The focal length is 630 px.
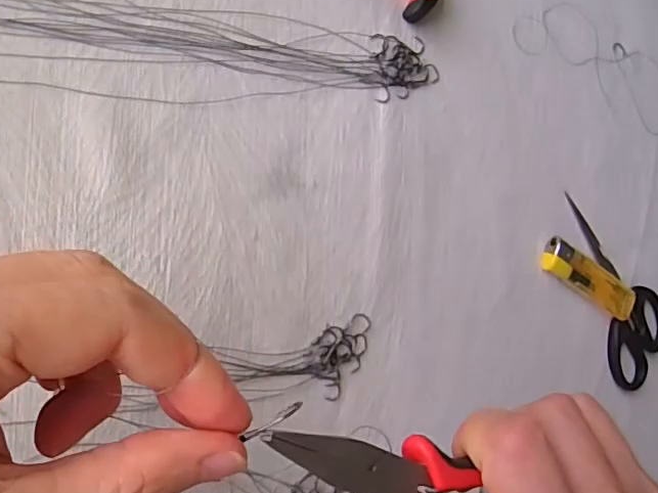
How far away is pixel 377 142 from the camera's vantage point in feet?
0.949

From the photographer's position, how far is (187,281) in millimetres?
246

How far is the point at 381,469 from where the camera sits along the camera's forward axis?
0.475 ft

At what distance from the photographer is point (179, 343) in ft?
0.403

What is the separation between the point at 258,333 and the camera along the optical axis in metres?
0.260

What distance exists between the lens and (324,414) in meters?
0.276

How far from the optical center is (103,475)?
0.114 m

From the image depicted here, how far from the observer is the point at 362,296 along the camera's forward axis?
0.935 feet
